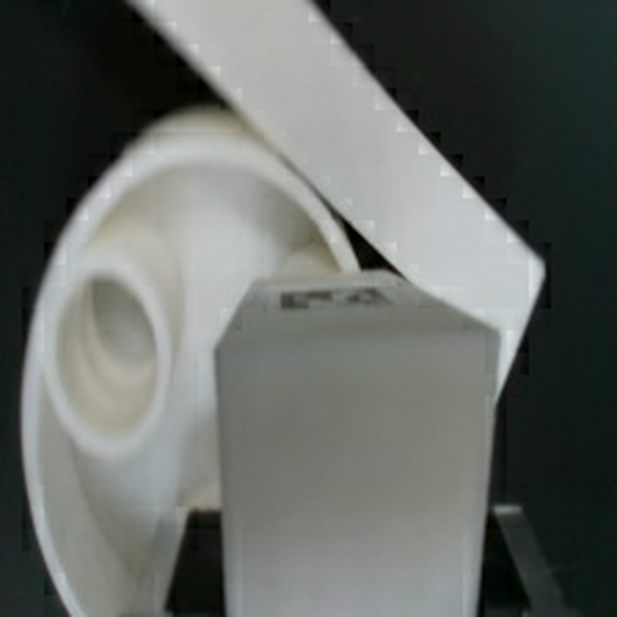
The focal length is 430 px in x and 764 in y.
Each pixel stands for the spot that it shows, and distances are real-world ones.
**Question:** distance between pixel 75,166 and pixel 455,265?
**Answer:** ~11.3 cm

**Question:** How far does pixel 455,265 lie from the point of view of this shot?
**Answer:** ~12.1 cm

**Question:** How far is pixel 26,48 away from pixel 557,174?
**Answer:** ~17.0 cm

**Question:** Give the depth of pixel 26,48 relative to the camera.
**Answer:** ~12.4 cm

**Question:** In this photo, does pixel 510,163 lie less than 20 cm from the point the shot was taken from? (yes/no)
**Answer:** Yes

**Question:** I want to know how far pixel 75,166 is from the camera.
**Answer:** ~13.2 cm

